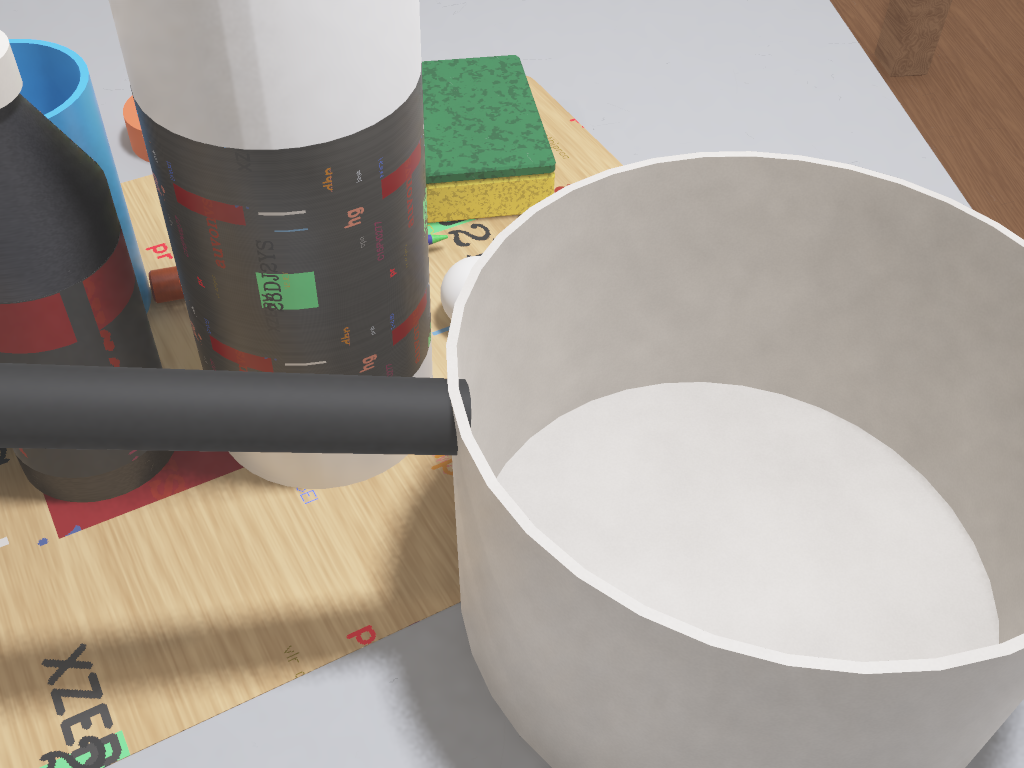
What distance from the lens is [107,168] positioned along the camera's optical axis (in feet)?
1.420

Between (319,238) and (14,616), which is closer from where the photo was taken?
(319,238)

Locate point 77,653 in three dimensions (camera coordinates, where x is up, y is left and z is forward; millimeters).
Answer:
(-91, 147, 373)

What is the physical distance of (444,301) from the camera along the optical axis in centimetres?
47.0

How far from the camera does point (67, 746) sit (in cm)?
35.1

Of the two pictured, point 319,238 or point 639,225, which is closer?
point 319,238

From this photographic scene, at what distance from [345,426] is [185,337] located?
209 millimetres

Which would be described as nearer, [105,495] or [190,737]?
[190,737]

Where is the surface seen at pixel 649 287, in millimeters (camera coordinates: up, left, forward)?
(37, -52, 420)

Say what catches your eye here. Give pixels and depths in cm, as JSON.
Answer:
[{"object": "sponge", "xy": [483, 140], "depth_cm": 53.1}]

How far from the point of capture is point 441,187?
0.518 metres

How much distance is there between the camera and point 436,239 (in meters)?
0.514

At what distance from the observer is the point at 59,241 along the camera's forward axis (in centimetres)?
33.6

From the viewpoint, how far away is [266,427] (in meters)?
0.289

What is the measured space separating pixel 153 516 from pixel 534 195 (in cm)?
23.4

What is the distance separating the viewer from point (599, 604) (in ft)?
0.871

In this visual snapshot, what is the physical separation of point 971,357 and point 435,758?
9.00 inches

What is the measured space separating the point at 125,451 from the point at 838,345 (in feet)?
0.893
